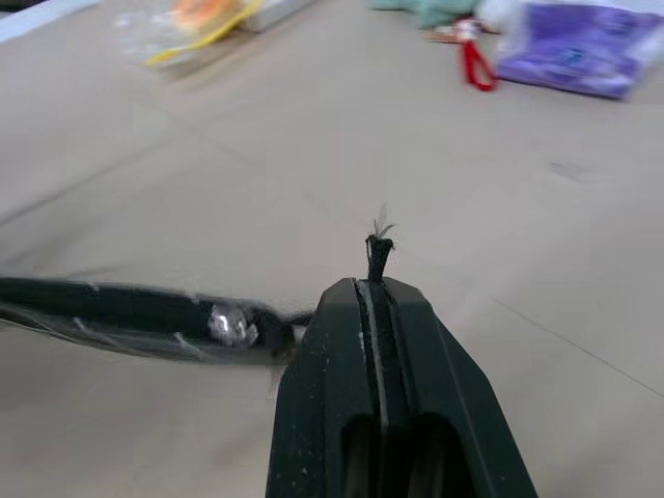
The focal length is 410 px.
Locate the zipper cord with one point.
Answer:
(376,253)

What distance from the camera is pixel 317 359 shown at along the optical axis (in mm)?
66

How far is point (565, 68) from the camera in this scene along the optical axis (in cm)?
35.9

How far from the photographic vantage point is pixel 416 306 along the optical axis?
0.07 m

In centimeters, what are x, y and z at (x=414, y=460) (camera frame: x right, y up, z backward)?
(1.3, -3.1, -6.0)

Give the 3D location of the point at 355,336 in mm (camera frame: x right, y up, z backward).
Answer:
(5, -15, -68)

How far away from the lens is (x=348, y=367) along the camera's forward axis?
0.06 m

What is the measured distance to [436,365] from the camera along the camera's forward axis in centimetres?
6.3

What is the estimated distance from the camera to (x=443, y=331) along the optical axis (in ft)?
0.24

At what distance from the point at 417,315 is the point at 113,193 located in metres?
0.36

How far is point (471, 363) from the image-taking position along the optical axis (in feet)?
0.22

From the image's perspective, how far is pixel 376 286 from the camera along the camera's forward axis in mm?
84

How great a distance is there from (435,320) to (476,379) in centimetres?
1.2
